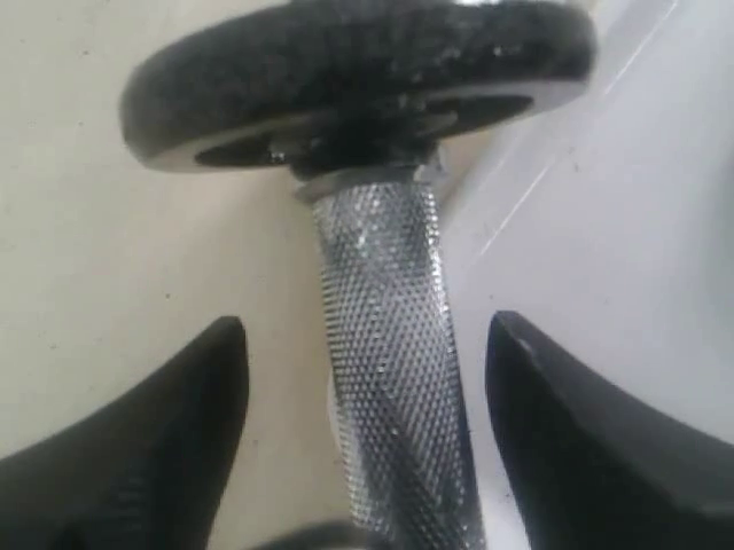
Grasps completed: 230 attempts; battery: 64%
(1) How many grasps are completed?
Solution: 230 grasp attempts have been completed.
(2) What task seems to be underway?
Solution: Grasping a weight by its handle
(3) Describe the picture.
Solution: Two dark gripper fingers are on either side of the textured silver handle of a dumbbell with a round black end, above a beige surface with something whitish on the right.
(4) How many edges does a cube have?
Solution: A cube has 12 edges.
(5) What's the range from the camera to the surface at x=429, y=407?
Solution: ~101 mm
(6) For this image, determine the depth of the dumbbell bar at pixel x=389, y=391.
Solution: ~101 mm
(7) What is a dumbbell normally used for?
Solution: It is normally lifted by hand for strength training.
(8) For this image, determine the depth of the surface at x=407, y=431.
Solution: ~101 mm
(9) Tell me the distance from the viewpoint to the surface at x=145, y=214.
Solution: ~167 mm
